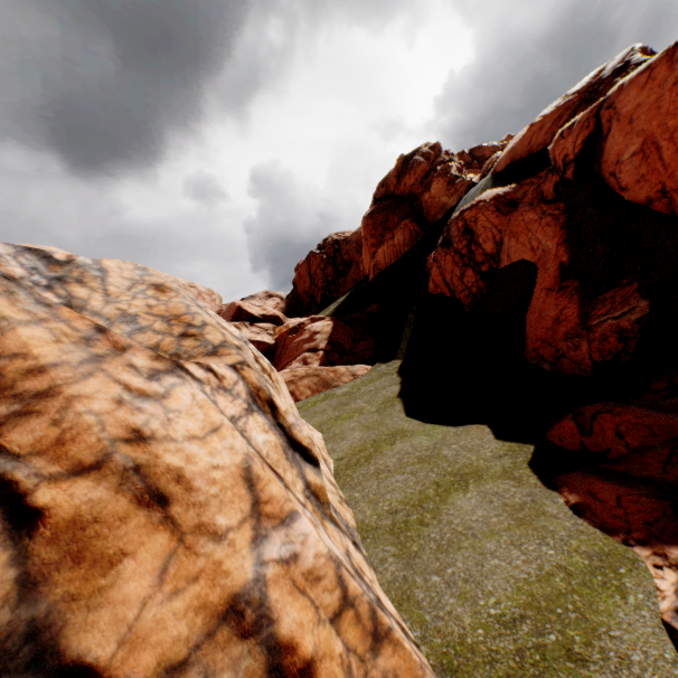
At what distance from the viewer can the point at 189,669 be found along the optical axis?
311 cm

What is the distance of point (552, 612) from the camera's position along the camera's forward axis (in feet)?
15.6

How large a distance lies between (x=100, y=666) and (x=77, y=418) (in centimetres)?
216

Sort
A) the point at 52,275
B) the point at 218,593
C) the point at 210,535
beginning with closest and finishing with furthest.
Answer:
1. the point at 218,593
2. the point at 210,535
3. the point at 52,275

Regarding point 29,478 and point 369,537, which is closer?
point 29,478

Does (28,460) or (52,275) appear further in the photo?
(52,275)

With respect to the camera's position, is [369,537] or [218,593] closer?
[218,593]

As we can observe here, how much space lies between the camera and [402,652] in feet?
14.2

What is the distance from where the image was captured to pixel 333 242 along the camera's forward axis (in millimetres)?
53572

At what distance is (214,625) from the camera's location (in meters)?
3.39

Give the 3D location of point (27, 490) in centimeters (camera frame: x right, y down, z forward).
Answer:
(-278, 135, 318)

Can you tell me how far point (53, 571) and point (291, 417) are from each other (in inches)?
167

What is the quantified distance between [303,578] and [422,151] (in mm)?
33513

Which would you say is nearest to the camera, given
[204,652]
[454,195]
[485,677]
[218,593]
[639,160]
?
[204,652]

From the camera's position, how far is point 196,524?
3842mm

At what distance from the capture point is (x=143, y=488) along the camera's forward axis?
12.2 feet

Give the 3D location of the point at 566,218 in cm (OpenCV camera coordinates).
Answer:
(792, -419, 1249)

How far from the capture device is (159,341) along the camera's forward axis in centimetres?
663

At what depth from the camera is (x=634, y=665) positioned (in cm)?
400

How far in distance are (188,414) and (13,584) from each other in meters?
2.26

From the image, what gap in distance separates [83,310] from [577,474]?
32.6 feet

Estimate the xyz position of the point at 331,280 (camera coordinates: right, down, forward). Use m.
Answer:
(-1.00, -8.28, 50.48)

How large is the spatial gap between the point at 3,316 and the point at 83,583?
2931 mm
